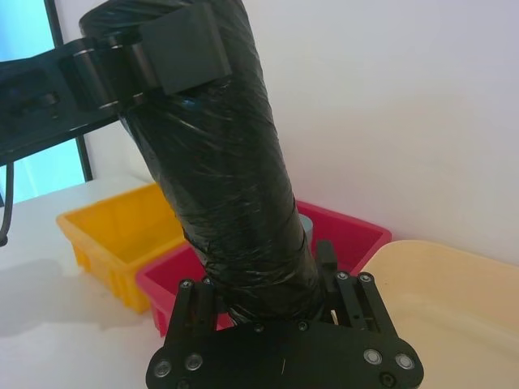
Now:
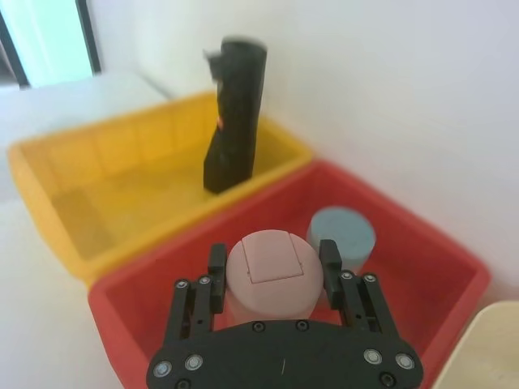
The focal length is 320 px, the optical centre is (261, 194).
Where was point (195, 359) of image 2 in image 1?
on the gripper
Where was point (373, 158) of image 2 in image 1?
[306, 184]
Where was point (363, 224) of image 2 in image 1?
[304, 217]
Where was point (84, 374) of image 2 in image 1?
[130, 352]
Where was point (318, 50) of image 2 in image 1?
hidden
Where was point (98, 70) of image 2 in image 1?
[91, 180]
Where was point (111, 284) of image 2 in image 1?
[149, 270]
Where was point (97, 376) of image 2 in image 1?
[140, 351]
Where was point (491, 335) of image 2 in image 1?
[400, 270]
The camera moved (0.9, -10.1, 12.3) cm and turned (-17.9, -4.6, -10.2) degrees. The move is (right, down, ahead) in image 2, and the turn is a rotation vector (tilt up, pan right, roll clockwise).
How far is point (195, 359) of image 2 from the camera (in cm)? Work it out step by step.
Same point in image 1: it moves with the camera, so can't triangulate
Estimated depth ≈ 10.2 cm
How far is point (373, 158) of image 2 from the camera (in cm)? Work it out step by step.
Same point in image 1: (306, 184)
Lens distortion: small
Without the rotation = (306, 184) rotated by (17.9, 4.6, 10.2) degrees = (347, 90)
Parallax in y = 90 − 158 = -68 px
Pixels from centre = 90 − 194 = -104 px
Depth = (focal length × move down − pixels from centre × move ahead) ÷ parallax = (320 × (-10.1) − (-104) × 12.3) ÷ (-68) = (-3232 − (-1279.2)) ÷ (-68) = -1952.8 ÷ (-68) = 28.7 cm
